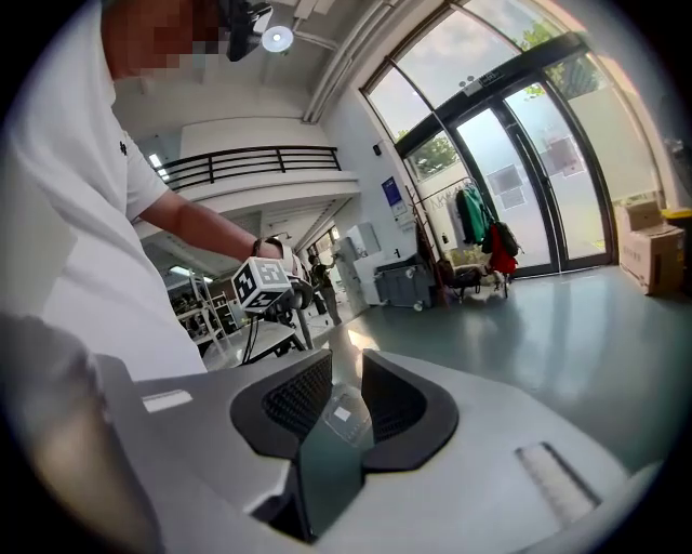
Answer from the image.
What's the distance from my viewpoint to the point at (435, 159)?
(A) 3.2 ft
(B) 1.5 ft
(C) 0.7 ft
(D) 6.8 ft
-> D
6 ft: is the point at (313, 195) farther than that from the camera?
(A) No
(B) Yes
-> B
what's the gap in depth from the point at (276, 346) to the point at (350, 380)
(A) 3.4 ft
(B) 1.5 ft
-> B
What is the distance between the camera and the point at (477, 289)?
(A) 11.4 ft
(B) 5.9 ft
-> B
